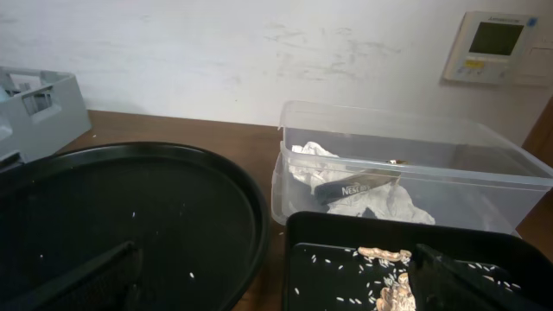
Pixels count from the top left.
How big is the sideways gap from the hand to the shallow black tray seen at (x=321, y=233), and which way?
Right by 2.1in
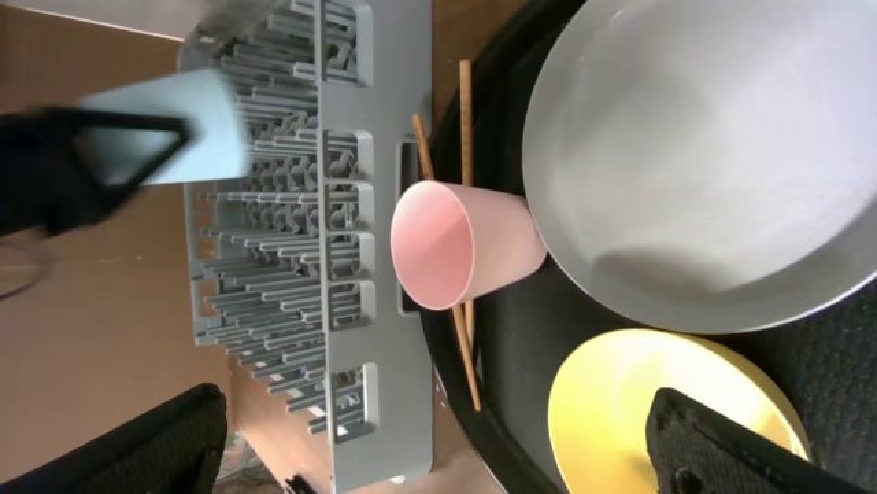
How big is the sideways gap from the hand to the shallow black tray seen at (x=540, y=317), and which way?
Right by 2.9in
